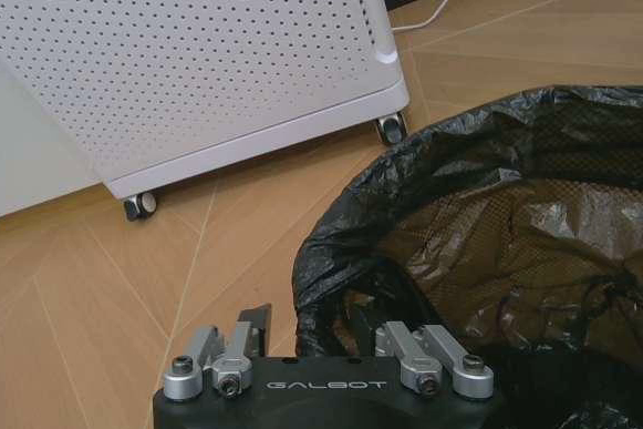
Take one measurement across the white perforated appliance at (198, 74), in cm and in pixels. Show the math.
True size ≈ 57.6 cm
Edges: (14, 74), (402, 74)
Size in pixels = 402 − 14 = 388 px
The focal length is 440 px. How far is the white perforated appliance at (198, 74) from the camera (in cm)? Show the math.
Distance from the camera = focal length × true size / size in pixels = 440 × 57.6 / 388 = 65.3 cm
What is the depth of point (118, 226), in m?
0.869
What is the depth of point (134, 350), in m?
0.619
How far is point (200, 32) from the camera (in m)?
0.589
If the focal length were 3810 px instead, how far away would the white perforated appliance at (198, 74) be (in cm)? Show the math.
Distance from the camera = focal length × true size / size in pixels = 3810 × 57.6 / 388 = 565.6 cm
